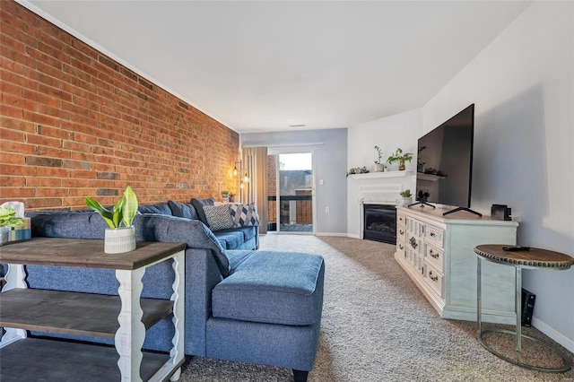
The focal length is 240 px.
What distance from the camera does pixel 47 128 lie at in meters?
1.75

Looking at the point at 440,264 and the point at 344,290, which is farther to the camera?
the point at 344,290

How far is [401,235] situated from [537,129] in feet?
5.87

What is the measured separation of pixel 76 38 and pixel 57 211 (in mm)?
1380

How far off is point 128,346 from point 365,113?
4.24m

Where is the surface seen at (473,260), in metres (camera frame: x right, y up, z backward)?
(1.39, -0.52, -1.83)

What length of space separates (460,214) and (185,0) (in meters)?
2.73

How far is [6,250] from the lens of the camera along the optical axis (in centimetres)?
111

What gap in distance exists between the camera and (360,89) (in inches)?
123

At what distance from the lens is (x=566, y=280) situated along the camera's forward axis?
1.50 m

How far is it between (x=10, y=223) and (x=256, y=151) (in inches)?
169

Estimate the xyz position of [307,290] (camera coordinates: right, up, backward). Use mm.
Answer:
(102, -503, -1229)

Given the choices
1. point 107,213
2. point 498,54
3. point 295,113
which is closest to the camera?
point 107,213

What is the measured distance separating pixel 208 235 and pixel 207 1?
1.56 meters

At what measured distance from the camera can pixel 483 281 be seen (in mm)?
1806

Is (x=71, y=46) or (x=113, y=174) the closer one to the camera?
(x=71, y=46)

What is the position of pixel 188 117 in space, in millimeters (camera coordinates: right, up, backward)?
(-1423, 1072, -3535)

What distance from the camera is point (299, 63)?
97.2 inches

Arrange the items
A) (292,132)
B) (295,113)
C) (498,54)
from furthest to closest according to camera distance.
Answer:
(292,132)
(295,113)
(498,54)

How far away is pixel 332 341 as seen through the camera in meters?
1.58

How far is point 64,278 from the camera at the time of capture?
136cm

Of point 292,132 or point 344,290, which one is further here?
point 292,132

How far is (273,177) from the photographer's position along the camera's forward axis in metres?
5.47
